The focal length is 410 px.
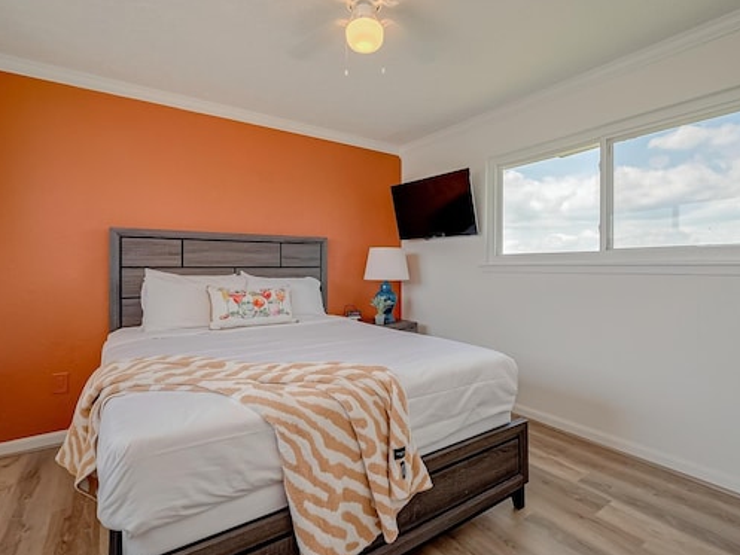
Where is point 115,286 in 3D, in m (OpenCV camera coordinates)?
(-1.74, 0.06, 2.87)

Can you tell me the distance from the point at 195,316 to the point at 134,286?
56 centimetres

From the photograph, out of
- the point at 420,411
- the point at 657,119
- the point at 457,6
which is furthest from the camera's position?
the point at 657,119

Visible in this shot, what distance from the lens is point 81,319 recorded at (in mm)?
2818

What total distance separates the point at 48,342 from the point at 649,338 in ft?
12.3

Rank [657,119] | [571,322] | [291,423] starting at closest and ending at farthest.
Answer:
1. [291,423]
2. [657,119]
3. [571,322]

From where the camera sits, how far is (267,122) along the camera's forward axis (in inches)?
137

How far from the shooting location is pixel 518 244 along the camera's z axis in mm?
3283

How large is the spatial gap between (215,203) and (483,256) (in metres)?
2.26

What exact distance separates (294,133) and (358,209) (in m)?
0.94

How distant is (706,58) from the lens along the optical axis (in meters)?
2.09

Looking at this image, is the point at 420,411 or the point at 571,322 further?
the point at 571,322

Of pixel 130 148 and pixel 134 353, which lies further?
pixel 130 148

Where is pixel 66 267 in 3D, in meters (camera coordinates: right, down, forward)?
(-2.00, -0.07, 2.77)

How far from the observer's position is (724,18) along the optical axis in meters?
1.97

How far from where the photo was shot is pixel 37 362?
2698 mm

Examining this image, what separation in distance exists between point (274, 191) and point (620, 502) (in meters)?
3.20

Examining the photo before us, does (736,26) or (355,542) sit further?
(736,26)

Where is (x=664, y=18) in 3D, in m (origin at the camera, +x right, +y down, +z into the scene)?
(1.53, -1.35, 2.00)

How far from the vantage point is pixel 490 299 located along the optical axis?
3.39 metres

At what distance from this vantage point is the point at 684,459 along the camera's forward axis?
7.35 feet

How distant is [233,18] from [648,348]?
2981mm

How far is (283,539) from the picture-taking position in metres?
1.30
